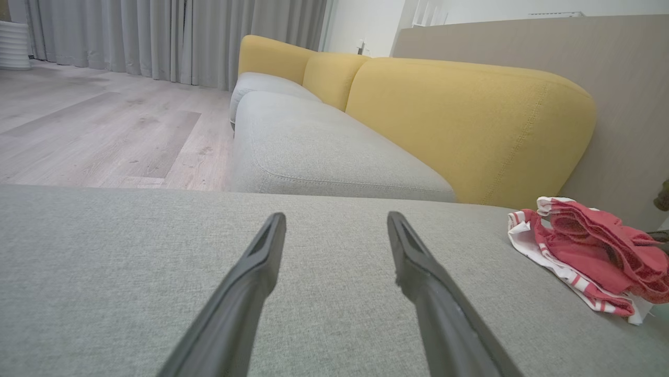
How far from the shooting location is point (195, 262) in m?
0.194

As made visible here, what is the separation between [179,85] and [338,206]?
3.272m

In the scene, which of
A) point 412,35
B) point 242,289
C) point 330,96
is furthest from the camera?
point 330,96

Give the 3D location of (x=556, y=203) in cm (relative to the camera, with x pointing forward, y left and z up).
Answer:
(30.6, -27.4, -0.5)

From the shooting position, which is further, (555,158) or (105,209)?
(555,158)

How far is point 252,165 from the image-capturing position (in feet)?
1.785

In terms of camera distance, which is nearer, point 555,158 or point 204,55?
point 555,158

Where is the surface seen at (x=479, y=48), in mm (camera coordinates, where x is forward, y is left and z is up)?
(1079, -626, 650)

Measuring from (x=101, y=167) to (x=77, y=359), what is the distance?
117.2 cm

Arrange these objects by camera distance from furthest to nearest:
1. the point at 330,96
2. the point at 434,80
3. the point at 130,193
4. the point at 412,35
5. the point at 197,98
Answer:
the point at 197,98, the point at 330,96, the point at 412,35, the point at 434,80, the point at 130,193

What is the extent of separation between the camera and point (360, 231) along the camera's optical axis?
11.33 inches

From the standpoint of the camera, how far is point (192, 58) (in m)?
2.857

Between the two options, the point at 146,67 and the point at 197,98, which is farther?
the point at 146,67

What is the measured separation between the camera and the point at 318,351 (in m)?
0.153

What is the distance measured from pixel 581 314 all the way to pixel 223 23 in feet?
11.940

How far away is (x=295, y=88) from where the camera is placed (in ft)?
6.051

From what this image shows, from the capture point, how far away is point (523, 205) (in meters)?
0.706

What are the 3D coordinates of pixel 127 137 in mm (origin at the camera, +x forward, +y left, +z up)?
(1261, 1043, 311)

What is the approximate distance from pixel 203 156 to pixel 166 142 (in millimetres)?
231

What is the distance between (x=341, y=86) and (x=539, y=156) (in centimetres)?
122.7

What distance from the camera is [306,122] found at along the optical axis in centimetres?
81.2

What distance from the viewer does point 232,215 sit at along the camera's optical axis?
268mm

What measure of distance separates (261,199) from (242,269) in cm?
25.5
